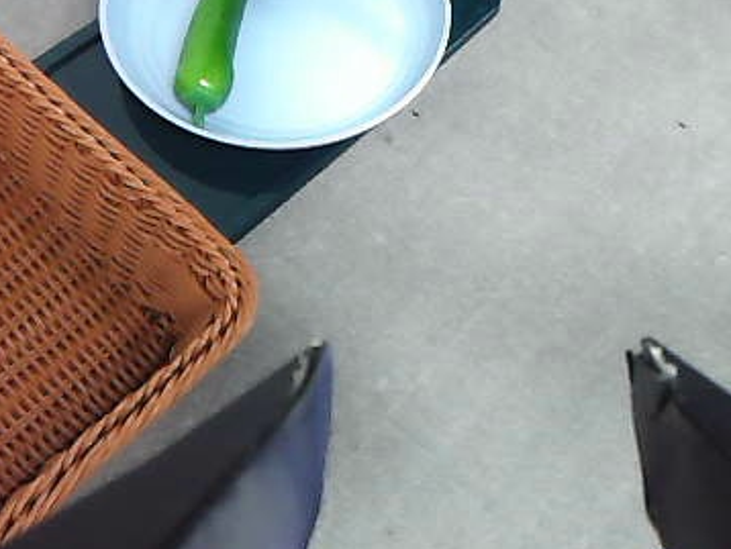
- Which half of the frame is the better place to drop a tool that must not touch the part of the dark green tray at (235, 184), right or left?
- Right.
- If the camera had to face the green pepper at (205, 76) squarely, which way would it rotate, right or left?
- Left.
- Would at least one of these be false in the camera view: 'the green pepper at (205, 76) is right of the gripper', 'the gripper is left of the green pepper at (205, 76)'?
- Yes.
